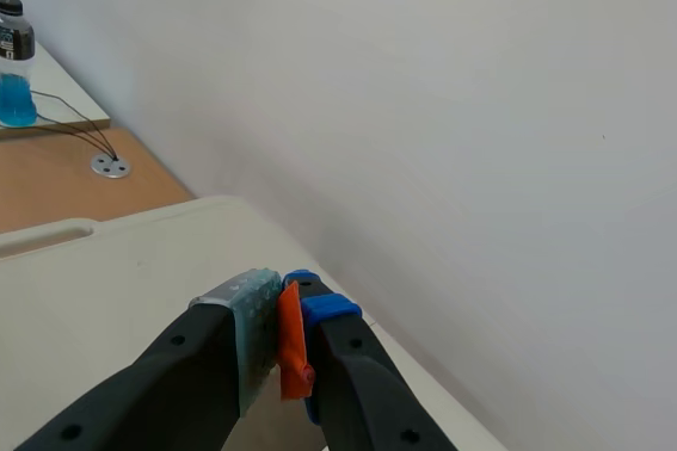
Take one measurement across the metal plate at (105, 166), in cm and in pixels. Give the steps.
Physical span ~ 7.4 cm
Edges: (91, 162), (130, 170)
Span in the image = sqrt((130 - 91)**2 + (170 - 162)**2) = 40 px
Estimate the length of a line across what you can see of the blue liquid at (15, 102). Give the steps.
Physical span ~ 9.0 cm
Edges: (15, 75), (15, 125)
Span in the image = 125 - 75 = 50 px
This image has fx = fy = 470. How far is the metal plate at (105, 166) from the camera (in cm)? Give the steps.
Depth = focal length * physical span / span in the image = 470 * 7.4 / 40 = 87.0 cm
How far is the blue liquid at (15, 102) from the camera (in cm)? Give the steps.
Depth = focal length * physical span / span in the image = 470 * 9.0 / 50 = 84.6 cm
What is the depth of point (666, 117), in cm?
44.0
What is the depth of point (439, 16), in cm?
53.4
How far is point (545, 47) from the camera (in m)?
0.48
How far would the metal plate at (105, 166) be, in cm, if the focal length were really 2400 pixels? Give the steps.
Depth = focal length * physical span / span in the image = 2400 * 7.4 / 40 = 444.0 cm
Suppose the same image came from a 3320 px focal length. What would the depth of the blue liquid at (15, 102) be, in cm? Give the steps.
Depth = focal length * physical span / span in the image = 3320 * 9.0 / 50 = 597.6 cm
